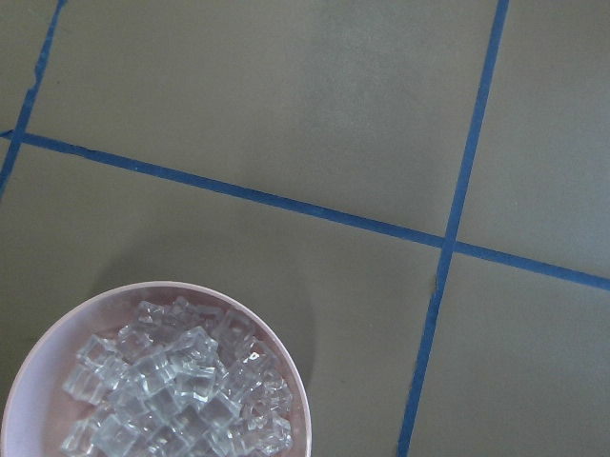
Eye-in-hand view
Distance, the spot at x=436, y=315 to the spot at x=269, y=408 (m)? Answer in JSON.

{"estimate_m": 0.165}

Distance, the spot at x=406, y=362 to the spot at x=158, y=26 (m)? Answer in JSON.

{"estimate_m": 0.383}

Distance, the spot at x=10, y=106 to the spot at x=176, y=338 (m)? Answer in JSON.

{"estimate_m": 0.272}

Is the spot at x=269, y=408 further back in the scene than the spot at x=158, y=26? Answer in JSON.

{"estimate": false}

